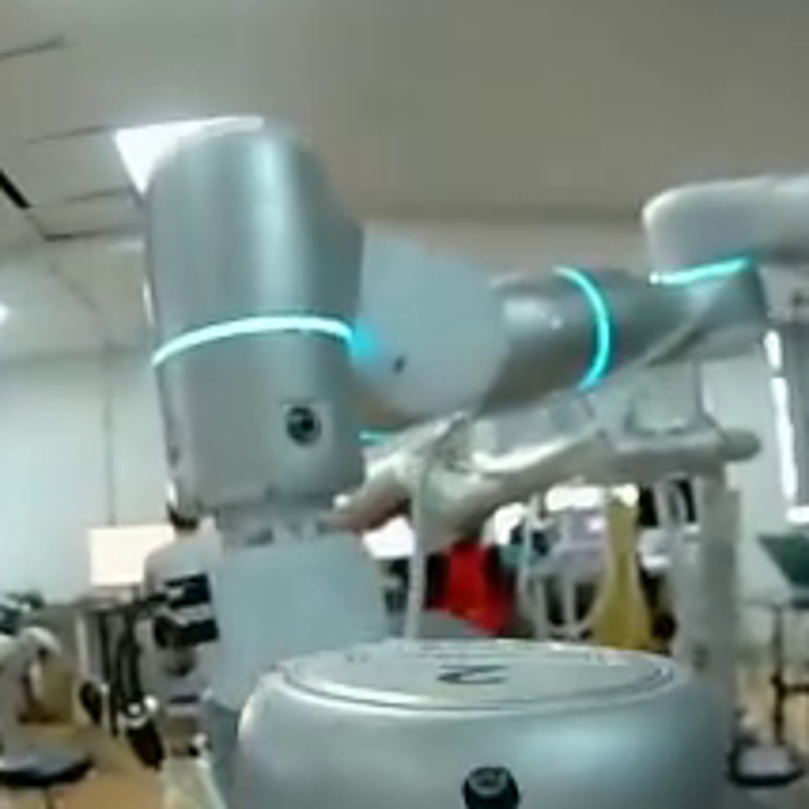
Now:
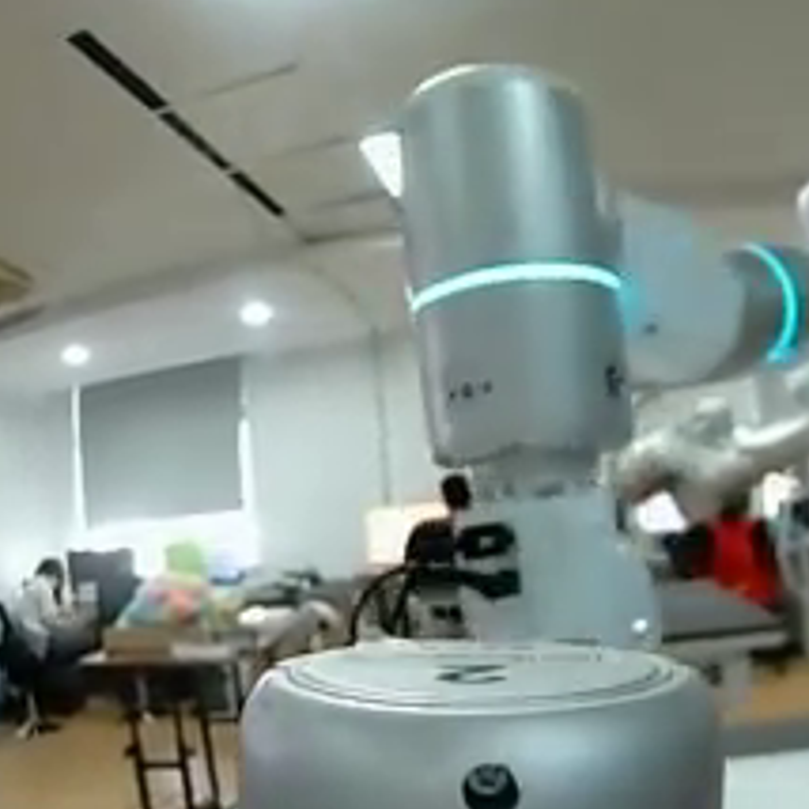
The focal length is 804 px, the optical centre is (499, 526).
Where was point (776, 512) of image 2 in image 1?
[510, 539]
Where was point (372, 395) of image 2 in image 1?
[101, 409]
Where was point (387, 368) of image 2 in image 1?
[118, 383]
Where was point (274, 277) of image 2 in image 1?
[12, 276]
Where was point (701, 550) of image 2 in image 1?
[434, 577]
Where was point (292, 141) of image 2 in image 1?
[47, 126]
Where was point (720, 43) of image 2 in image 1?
[499, 56]
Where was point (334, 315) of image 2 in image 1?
[69, 321]
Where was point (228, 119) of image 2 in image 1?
out of view
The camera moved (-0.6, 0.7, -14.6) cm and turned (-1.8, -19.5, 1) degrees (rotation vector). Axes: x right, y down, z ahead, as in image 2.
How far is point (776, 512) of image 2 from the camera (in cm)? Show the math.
Match in image 1: (510, 539)
Lens distortion: too large to triangulate
Estimated depth: about 453.7 cm
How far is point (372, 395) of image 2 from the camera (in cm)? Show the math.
Match in image 1: (101, 409)
Lens distortion: too large to triangulate
Estimated depth: about 490.7 cm
